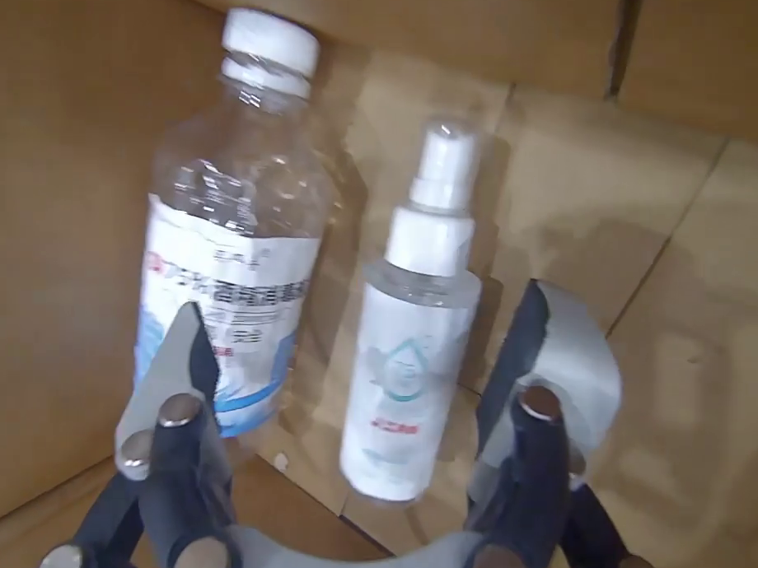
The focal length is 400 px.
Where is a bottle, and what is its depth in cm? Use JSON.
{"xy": [421, 294], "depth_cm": 11.7}
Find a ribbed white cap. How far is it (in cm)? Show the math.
Position in the image: (260, 34)
Endpoints: (222, 40), (316, 63)
Span in pixels = √((316 − 222)² + (63 − 40)²) = 97 px
Physical span ≈ 3.0 cm
Depth = focal length × physical span ÷ span in pixels = 400 × 3.0 ÷ 97 = 12.4 cm
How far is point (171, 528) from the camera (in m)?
0.06
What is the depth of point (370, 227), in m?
0.16
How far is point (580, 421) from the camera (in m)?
0.08
